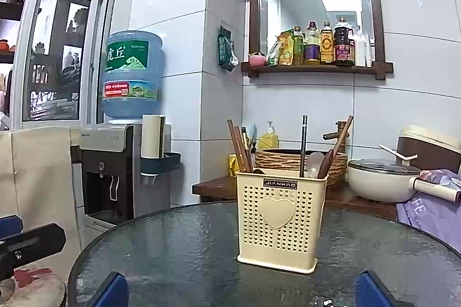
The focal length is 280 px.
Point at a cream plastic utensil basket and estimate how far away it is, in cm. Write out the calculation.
Location: (280, 206)
Edges: (238, 214), (320, 224)
Span in the image = √((320 - 238)² + (224 - 214)²) = 83 px
Actual span ≈ 13.2 cm
Depth = focal length · actual span / span in the image = 280 · 13.2 / 83 = 44.5 cm
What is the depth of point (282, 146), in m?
1.45
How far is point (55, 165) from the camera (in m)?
1.04
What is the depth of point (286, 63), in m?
1.27
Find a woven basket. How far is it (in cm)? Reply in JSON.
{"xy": [267, 158], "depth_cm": 105.9}
